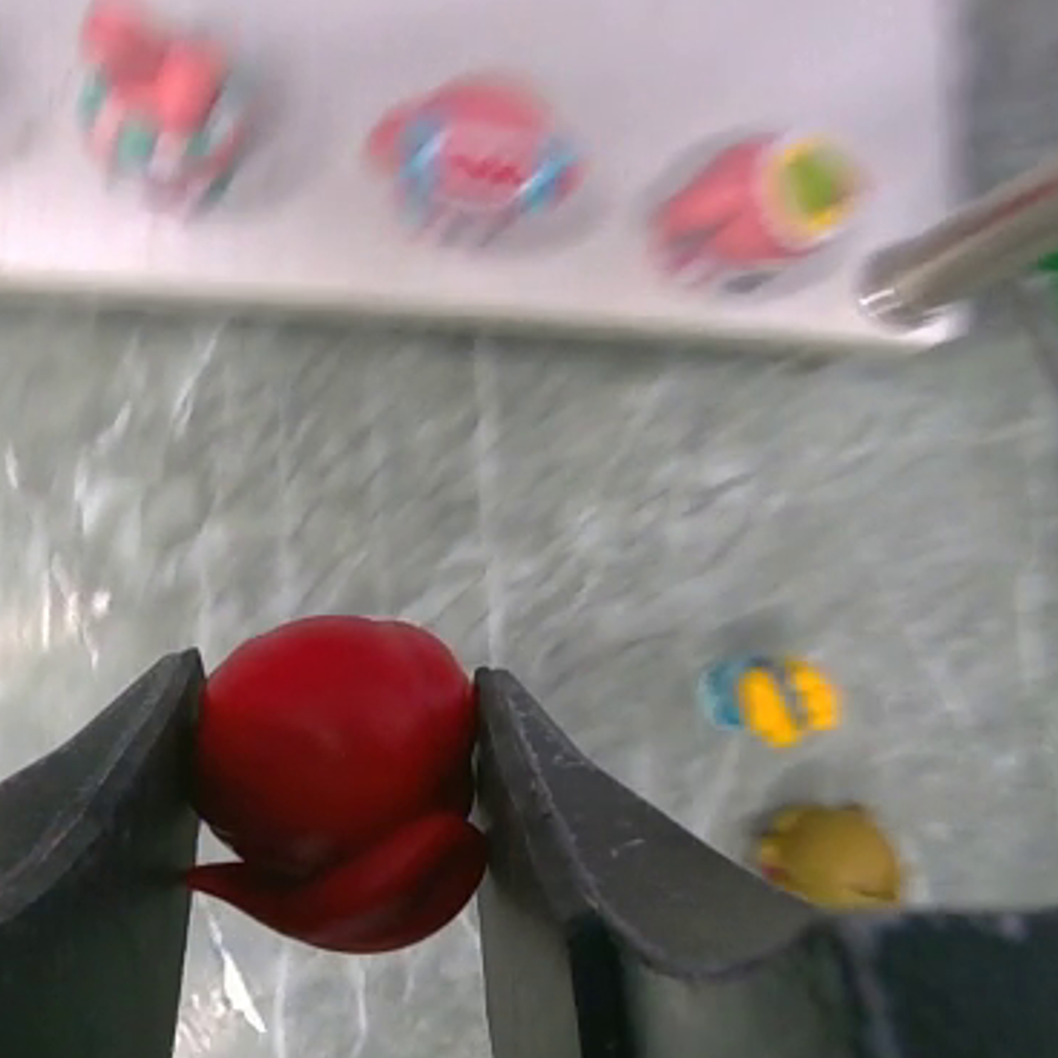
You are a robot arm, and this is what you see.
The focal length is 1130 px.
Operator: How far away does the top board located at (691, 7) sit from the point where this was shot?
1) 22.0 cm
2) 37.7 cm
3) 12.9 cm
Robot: 2)
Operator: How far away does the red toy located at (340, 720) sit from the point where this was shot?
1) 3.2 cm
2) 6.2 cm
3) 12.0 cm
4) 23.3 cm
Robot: 3)
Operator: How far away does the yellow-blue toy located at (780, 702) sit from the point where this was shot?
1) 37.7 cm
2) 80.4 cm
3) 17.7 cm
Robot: 1)
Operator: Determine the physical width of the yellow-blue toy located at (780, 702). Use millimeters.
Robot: 29 mm
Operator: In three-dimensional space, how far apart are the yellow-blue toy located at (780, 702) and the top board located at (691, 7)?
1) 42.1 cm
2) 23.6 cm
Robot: 2)
